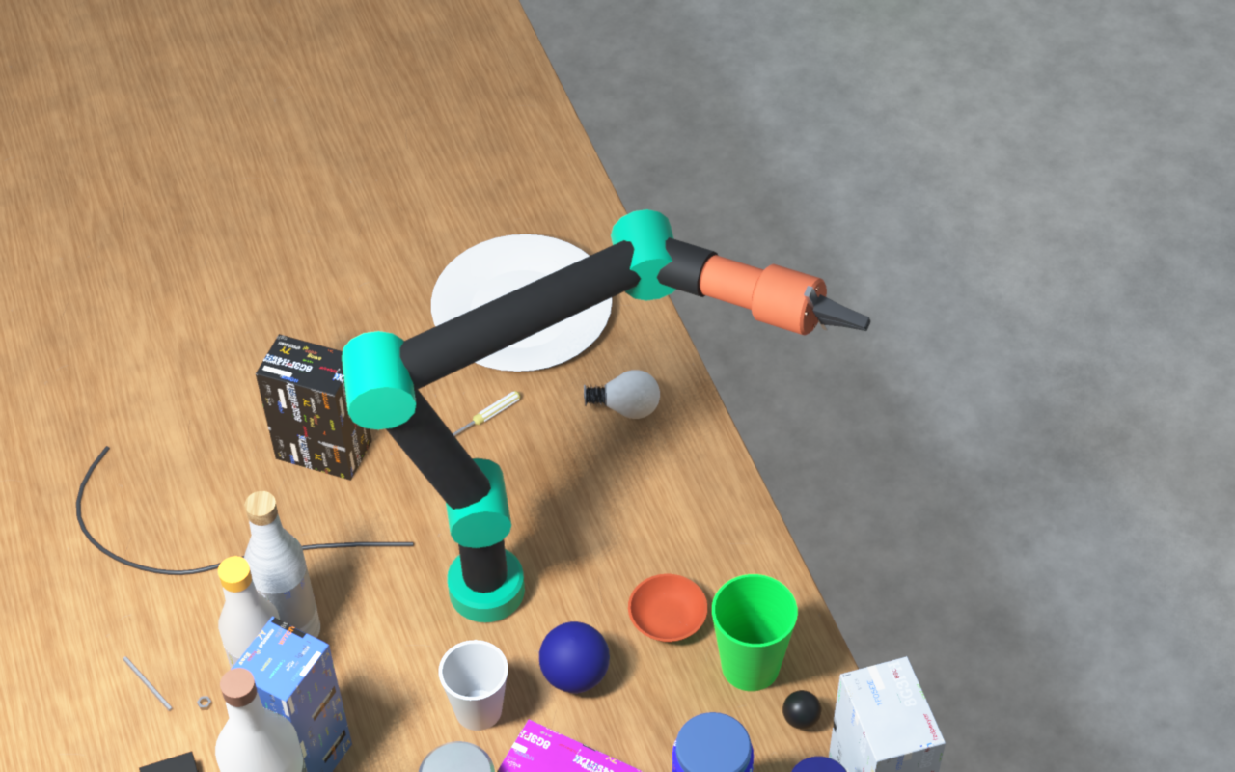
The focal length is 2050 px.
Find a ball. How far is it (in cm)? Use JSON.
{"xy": [574, 657], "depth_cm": 208.5}
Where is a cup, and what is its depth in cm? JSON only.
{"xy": [753, 621], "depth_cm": 214.5}
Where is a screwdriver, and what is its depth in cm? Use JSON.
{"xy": [492, 410], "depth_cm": 235.8}
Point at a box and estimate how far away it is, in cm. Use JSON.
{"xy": [300, 690], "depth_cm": 193.3}
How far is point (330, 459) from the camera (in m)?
2.29
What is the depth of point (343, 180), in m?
2.61
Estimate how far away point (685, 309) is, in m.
3.64
